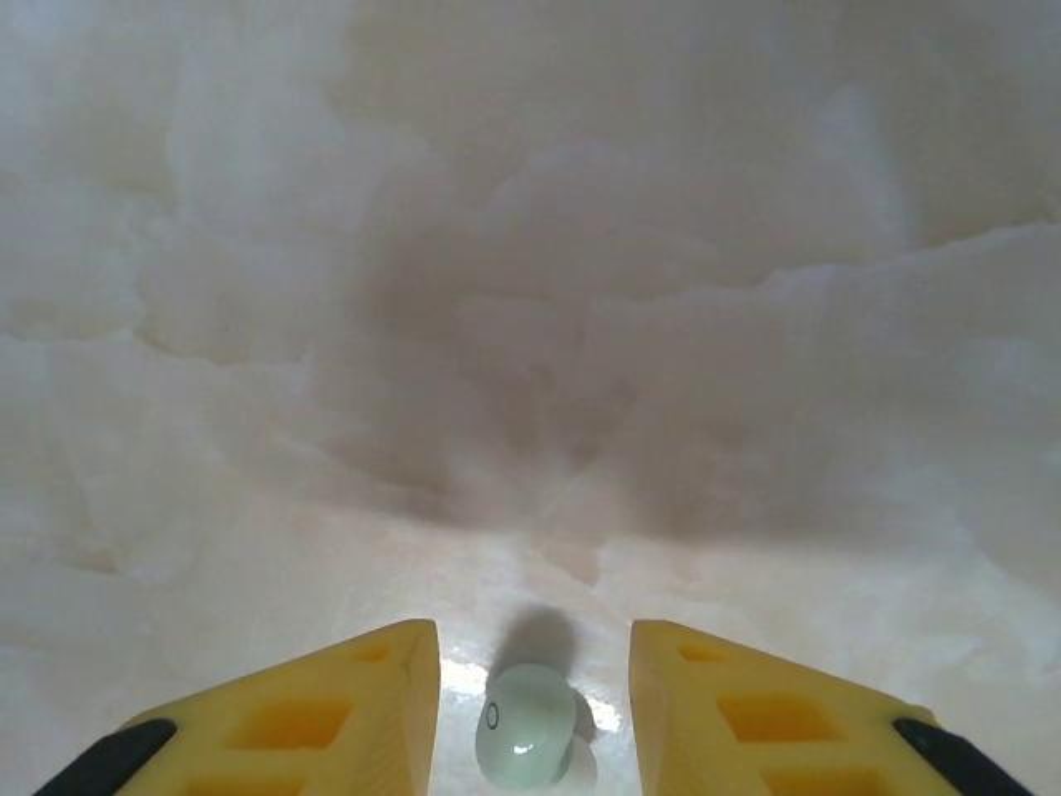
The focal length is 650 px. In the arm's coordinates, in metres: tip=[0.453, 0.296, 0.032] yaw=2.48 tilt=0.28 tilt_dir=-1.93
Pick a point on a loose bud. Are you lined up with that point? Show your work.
Loose bud: pixel (529, 730)
Where the gripper would land: (543, 586)
Offset right in the image ~ -0.002 m
Offset up in the image ~ -0.020 m
Image right, in the arm's axes = (cos(yaw), sin(yaw)) = (cos(2.48), sin(2.48)) = (-0.789, 0.614)
Image up, in the arm's axes = (-sin(yaw), cos(yaw)) = (-0.614, -0.789)
Move = offset right * image right + offset up * image up = -0.002 * (-0.789, 0.614) + (-0.020) * (-0.614, -0.789) = (0.014, 0.015) m
New position = tip + move = (0.453, 0.296) + (0.014, 0.015) = (0.467, 0.311) m
Distance to move = sqrt(0.014**2 + 0.015**2) = 0.021 m
Lined up (within 0.02 m)? 0.021 >= 0.02, so no
